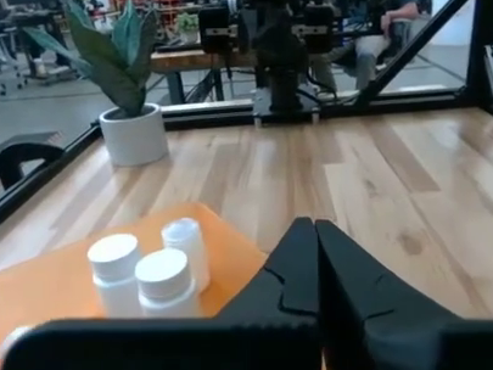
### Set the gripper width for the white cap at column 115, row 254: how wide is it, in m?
about 0.034 metres

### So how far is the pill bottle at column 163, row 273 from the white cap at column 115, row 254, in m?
about 0.046 metres

